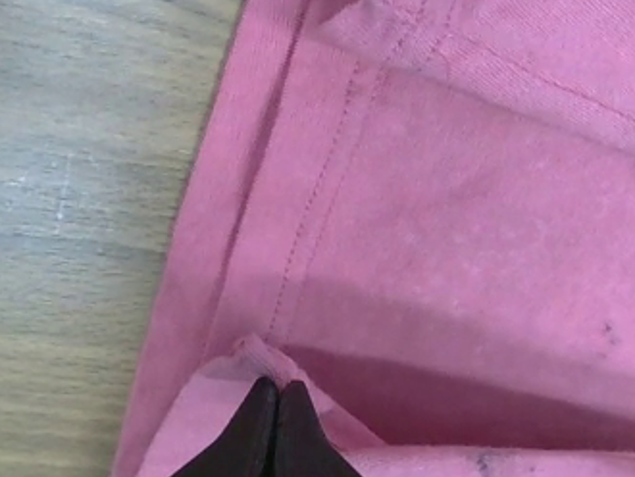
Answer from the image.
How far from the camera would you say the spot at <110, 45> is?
15.9 centimeters
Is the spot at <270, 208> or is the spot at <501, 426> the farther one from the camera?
the spot at <501, 426>
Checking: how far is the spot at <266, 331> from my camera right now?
18.1 centimeters
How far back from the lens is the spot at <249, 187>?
17.0 centimeters
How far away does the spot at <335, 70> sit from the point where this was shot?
16.2 centimeters
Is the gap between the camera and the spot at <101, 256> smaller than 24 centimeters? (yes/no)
yes
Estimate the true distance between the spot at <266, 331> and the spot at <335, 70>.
6.3 centimeters
